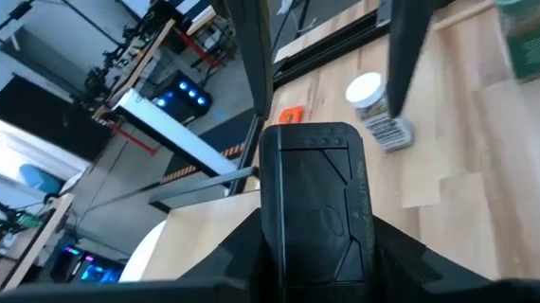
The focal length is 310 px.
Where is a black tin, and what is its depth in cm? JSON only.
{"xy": [312, 222], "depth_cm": 8.0}
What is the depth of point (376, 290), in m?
0.077
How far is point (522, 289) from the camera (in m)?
0.039
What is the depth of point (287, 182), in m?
0.083
